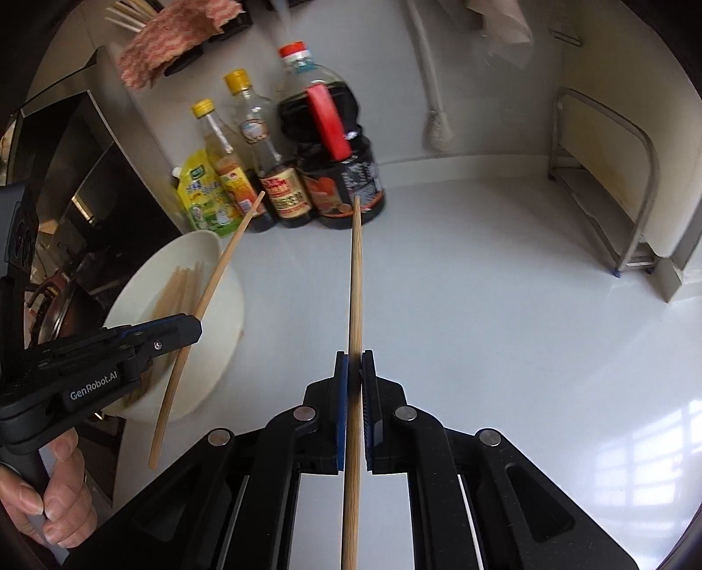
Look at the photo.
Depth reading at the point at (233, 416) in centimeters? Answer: 24.3
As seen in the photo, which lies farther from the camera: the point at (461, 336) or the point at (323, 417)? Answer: point at (461, 336)
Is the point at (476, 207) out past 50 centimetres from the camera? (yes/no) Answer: No
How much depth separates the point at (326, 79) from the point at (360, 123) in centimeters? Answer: 11.2
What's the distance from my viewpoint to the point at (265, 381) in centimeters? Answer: 25.9
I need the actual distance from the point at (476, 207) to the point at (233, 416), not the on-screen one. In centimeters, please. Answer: 39.2
